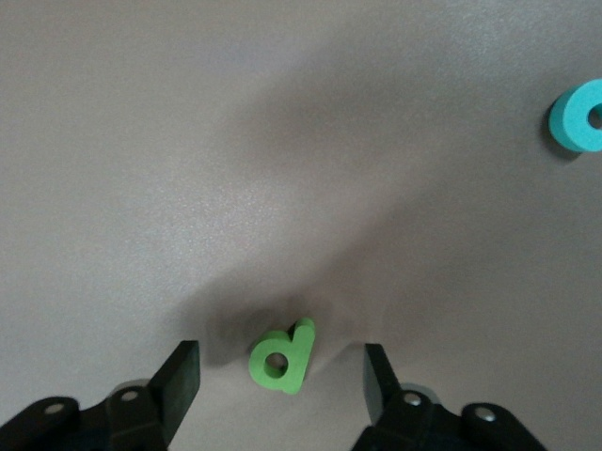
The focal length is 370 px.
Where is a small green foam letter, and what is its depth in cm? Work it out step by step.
Pixel: (293, 343)
Edges: (256, 344), (308, 358)
Size in the image = sqrt((308 - 256)**2 + (358 - 344)**2) = 54 px
Physical size ~ 2.3 cm
Distance from the camera = focal length * physical size / size in the image = 370 * 2.3 / 54 = 15.8 cm
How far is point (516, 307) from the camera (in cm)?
15.1
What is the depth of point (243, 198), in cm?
14.9
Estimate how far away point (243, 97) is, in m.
0.143
